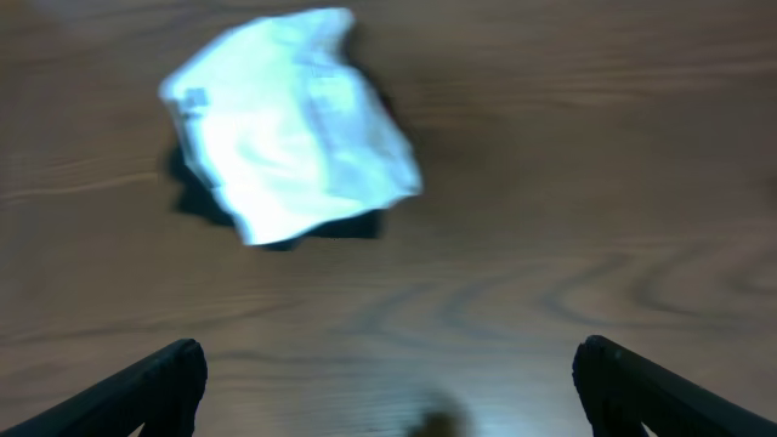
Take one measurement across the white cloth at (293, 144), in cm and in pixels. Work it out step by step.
Physical size ~ 20.5 cm
Endpoints: (245, 25), (325, 221)
Size in the image = sqrt((325 - 245)**2 + (221 - 25)**2) = 212 px
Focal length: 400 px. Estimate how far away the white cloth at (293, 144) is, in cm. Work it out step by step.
Depth = focal length * physical size / size in the image = 400 * 20.5 / 212 = 38.7 cm
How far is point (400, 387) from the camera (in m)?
0.43
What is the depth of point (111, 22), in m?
0.59
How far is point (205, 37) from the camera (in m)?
0.56
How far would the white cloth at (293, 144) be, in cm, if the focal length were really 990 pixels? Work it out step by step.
Depth = focal length * physical size / size in the image = 990 * 20.5 / 212 = 95.7 cm
